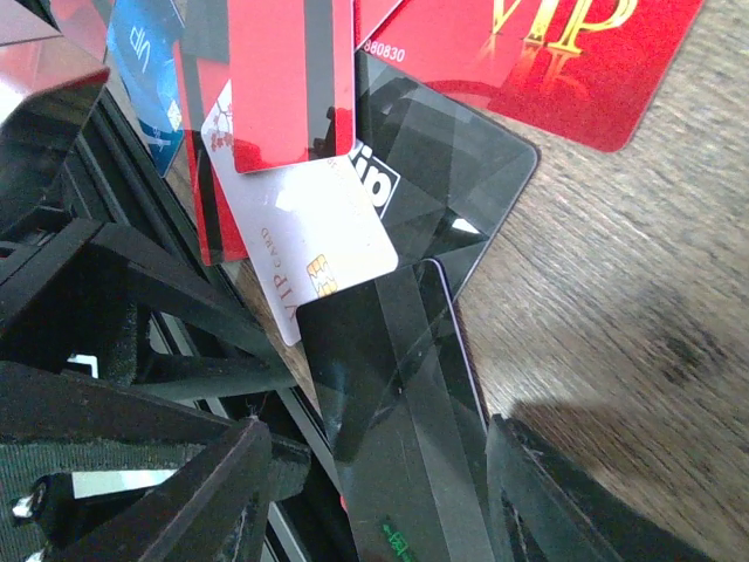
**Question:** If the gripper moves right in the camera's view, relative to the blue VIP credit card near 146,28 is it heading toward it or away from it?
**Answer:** away from it

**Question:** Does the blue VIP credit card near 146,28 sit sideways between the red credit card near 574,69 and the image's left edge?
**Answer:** yes

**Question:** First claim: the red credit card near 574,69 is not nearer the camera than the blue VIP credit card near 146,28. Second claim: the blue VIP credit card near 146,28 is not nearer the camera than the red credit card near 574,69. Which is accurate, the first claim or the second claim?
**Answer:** the second claim

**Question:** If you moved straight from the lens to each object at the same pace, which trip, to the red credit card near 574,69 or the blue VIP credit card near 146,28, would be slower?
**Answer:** the blue VIP credit card

